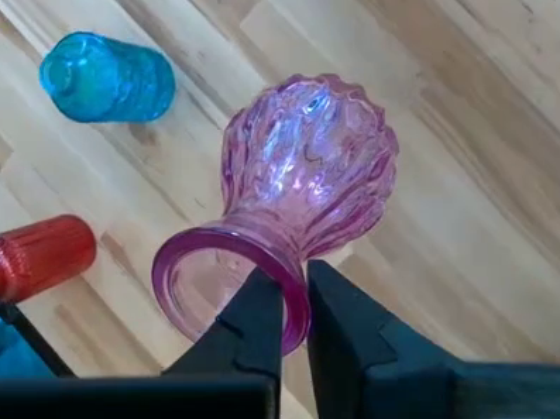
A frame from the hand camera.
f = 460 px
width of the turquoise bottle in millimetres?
56 mm
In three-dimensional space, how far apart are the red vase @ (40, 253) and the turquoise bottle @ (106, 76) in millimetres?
166 mm
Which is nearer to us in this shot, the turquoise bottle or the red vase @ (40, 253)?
The turquoise bottle
